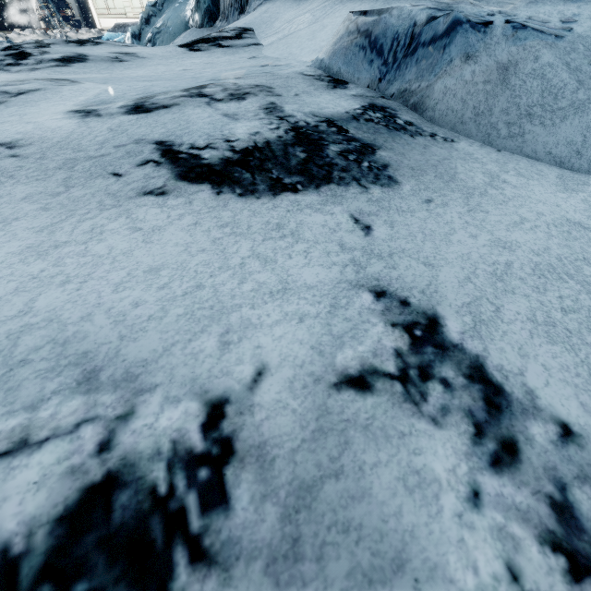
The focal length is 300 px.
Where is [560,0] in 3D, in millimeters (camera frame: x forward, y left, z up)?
(2508, -2253, 2504)

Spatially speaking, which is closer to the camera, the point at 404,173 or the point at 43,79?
the point at 404,173

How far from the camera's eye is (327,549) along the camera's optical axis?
1.61 feet

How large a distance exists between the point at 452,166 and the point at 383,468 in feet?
6.00

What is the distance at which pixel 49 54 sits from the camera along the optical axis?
15.0 feet

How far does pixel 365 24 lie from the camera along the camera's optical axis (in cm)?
286

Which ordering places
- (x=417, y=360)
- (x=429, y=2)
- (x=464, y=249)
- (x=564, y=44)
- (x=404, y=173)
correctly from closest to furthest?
(x=417, y=360) < (x=464, y=249) < (x=404, y=173) < (x=564, y=44) < (x=429, y=2)

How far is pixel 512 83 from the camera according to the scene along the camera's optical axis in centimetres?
221

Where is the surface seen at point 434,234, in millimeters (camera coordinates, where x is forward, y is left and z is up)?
(1224, -575, 254)

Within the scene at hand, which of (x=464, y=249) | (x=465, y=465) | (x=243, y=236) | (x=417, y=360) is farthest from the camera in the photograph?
(x=464, y=249)

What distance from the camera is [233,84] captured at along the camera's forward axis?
2539 mm

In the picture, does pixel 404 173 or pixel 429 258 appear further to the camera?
pixel 404 173

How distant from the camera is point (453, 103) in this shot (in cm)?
235

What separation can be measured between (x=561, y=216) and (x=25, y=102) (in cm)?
403

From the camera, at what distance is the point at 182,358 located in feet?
2.30

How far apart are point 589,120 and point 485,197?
1.25 metres

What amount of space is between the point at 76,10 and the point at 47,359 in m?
49.0

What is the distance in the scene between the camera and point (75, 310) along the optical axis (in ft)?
2.62

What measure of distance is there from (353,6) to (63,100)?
16.8 feet

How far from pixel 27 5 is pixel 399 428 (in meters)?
50.2

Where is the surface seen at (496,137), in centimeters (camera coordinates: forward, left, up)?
(216, -147, 116)

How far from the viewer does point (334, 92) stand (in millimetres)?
2605

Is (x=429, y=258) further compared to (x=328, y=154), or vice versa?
(x=328, y=154)
